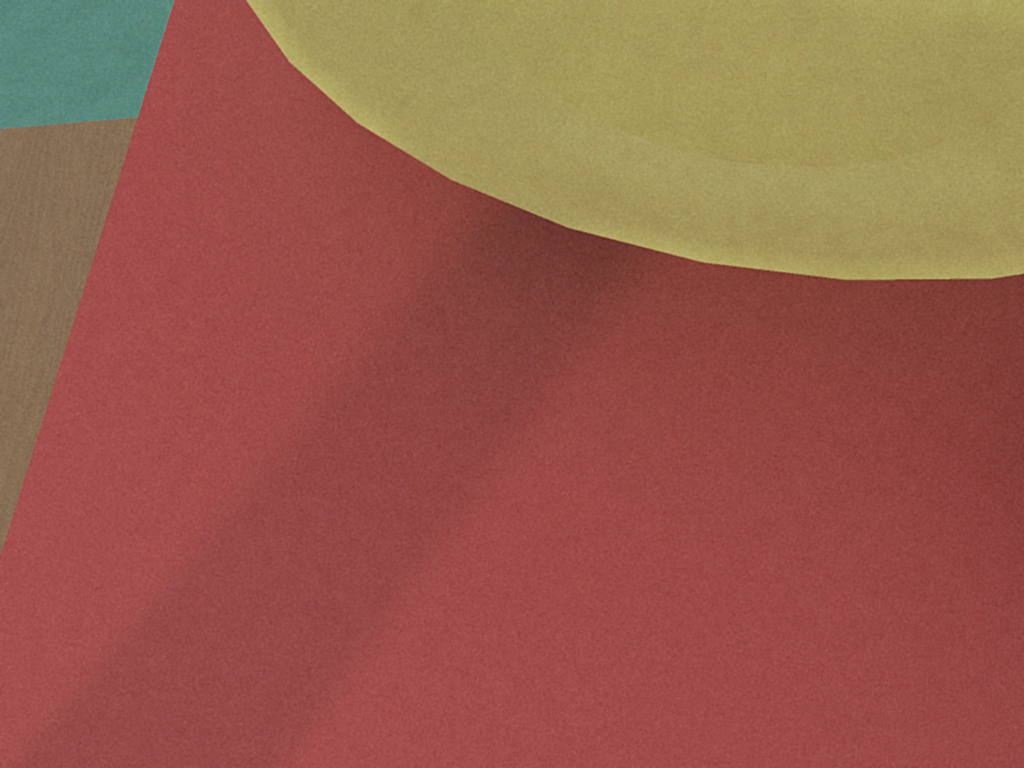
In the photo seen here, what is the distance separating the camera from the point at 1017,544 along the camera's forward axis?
10.0cm

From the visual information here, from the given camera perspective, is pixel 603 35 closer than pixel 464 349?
No

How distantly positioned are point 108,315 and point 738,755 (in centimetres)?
8.7

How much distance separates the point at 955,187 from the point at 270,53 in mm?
97

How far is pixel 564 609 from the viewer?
0.10 metres

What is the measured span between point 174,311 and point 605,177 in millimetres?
54

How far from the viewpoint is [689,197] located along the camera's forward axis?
0.355 feet

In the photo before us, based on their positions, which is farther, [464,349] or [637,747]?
[464,349]

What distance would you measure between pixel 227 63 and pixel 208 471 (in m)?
0.07

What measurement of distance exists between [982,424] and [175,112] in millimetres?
113

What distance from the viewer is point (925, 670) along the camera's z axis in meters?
0.09

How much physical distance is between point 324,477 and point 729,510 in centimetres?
4.3

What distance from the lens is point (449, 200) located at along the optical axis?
128mm

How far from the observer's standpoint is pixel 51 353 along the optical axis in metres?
0.47

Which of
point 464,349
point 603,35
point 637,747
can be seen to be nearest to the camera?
point 637,747

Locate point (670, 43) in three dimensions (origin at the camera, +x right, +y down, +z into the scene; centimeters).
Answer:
(2.3, -4.9, 13.9)

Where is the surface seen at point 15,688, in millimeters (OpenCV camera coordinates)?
(-47, 29, 93)

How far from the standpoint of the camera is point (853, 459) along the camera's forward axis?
0.10 metres

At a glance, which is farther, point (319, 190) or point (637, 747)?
point (319, 190)

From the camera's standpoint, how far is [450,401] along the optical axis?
0.11 meters

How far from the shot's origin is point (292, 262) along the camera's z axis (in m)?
0.12

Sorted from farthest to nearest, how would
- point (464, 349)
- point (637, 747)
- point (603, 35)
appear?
point (603, 35) > point (464, 349) > point (637, 747)

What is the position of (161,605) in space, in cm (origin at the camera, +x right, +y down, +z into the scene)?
(-3.5, 2.2, 9.7)
